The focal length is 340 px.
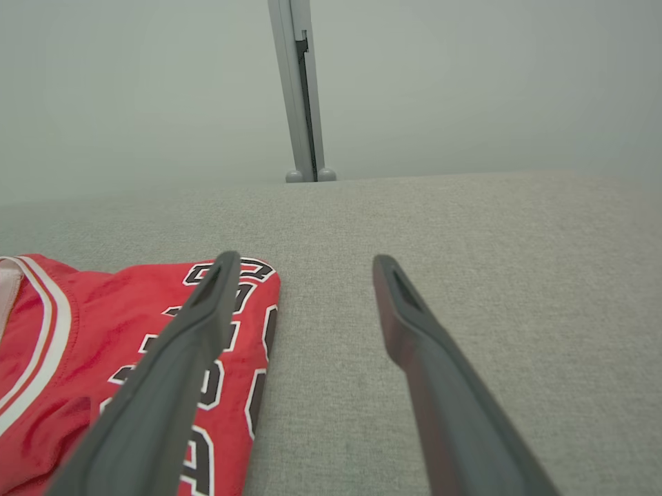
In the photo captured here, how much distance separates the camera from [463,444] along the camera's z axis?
0.195 feet

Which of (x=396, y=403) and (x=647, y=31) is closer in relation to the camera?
(x=396, y=403)

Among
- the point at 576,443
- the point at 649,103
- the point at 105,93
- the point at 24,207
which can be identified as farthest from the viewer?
the point at 105,93

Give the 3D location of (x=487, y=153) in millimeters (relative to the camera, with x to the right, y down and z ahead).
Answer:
(298, -182, 655)

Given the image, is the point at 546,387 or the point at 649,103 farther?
the point at 649,103

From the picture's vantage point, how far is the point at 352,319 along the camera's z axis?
24.0cm

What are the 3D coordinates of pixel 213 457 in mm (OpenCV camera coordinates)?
(-57, 101, 158)

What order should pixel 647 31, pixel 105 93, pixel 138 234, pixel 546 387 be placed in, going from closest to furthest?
pixel 546 387
pixel 138 234
pixel 647 31
pixel 105 93

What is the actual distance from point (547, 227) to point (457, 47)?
1.274 ft

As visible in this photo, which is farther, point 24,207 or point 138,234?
point 24,207

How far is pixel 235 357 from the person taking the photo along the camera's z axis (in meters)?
0.187

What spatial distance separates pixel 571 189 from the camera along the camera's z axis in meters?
0.365

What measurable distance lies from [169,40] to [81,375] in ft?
1.980

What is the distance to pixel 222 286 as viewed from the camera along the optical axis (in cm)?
8.7

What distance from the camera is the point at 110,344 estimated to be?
0.203 metres

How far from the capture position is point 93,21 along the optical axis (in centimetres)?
55.4

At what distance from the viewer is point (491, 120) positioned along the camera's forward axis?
61.7cm

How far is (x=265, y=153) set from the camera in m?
0.694

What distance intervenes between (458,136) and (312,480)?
624mm

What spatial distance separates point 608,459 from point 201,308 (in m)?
0.212

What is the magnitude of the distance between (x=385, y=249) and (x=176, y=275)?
173mm

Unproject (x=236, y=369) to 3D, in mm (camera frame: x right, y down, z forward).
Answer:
(-53, 68, 184)

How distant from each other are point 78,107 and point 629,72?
1019 millimetres
